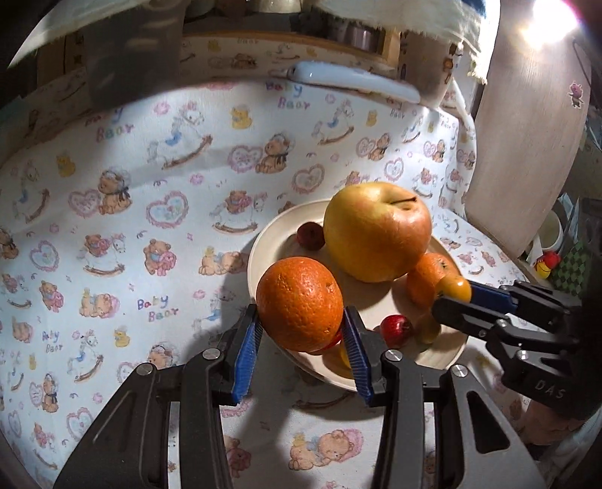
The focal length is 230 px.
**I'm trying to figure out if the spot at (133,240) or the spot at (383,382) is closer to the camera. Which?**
the spot at (383,382)

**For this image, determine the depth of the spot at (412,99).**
185 millimetres

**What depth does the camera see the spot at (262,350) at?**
151 millimetres

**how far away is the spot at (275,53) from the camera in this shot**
209 millimetres

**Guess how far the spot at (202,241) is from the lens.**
196 millimetres

